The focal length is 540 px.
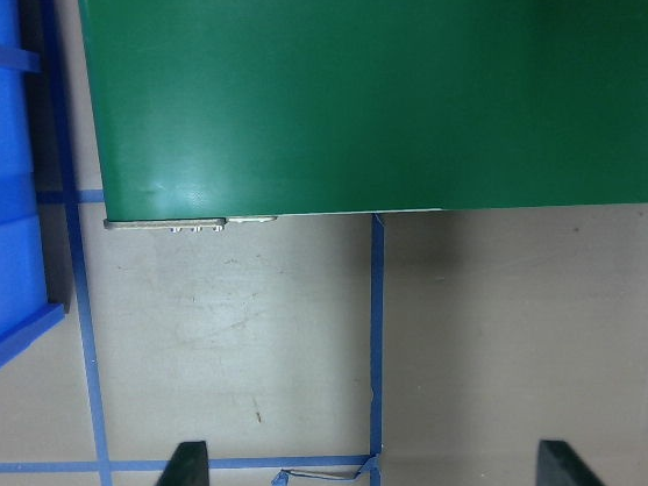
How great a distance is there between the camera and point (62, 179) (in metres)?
0.423

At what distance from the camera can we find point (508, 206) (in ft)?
1.173

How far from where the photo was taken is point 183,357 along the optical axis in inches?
17.95

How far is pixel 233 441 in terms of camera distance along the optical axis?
47.2cm

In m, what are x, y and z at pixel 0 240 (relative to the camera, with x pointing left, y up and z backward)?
(0.220, 0.002, -0.371)

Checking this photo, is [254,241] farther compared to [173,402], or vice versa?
[173,402]

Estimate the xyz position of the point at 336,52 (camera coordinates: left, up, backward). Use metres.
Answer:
(-0.008, 0.118, -0.339)

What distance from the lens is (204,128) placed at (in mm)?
348

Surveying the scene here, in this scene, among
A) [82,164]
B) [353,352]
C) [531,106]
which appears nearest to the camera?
[531,106]

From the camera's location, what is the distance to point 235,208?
35.7 centimetres

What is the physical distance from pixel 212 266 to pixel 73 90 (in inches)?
6.57

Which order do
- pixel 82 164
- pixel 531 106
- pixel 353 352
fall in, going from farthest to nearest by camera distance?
pixel 353 352 → pixel 82 164 → pixel 531 106

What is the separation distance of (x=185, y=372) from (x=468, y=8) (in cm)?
35.1

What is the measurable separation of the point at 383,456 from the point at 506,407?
11.7cm

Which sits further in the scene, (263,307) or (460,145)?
(263,307)

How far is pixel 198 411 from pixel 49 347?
13.4cm

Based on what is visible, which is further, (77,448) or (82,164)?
(77,448)

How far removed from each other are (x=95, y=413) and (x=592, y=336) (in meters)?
0.431

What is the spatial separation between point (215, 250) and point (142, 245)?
58 millimetres

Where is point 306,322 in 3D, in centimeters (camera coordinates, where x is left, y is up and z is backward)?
(1.5, -6.7, -45.0)

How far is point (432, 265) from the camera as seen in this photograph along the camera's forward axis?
1.443 ft

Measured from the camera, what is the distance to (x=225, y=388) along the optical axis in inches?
18.19

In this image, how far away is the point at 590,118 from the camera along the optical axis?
347 millimetres
